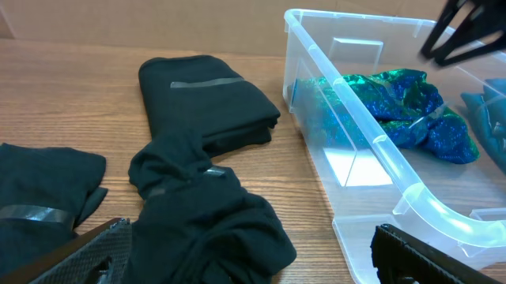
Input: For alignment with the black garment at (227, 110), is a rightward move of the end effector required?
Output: No
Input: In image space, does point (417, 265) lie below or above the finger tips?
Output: Below
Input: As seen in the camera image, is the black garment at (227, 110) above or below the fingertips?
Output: Above
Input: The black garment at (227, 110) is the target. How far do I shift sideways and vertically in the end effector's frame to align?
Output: 3.4 cm left, 3.5 cm down
